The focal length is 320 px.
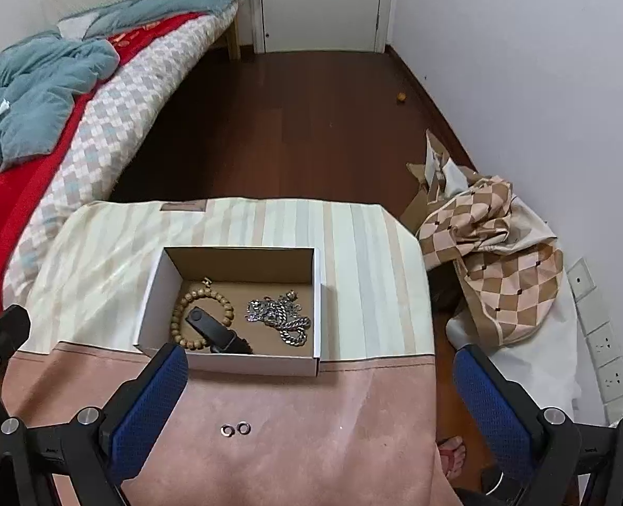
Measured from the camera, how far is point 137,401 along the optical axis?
73 mm

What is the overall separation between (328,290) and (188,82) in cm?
189.1

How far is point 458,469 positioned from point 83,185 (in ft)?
3.358

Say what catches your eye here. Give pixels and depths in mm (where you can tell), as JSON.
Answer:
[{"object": "bed", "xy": [76, 145], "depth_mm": 556}, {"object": "wooden bead bracelet", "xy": [183, 305]}, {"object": "open white cardboard box", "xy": [149, 302], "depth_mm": 305}]

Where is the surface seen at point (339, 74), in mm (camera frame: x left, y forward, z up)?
(-163, 1746, 1085)

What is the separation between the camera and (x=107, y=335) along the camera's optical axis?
1.119 ft

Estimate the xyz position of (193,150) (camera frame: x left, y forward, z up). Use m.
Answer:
(0.511, 1.283, 0.439)

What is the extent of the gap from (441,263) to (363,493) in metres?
0.509

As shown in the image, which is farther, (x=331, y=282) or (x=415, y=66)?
(x=415, y=66)

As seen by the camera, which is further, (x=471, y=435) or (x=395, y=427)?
(x=471, y=435)

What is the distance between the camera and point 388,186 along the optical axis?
1.163 metres

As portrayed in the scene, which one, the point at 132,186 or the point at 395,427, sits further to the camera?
the point at 132,186

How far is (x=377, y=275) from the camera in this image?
15.68 inches

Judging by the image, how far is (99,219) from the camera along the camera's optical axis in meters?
0.459

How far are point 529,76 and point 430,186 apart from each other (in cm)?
47.7

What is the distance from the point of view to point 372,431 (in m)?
0.293

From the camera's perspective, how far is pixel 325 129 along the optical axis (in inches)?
53.91

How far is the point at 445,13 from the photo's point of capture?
3.528ft
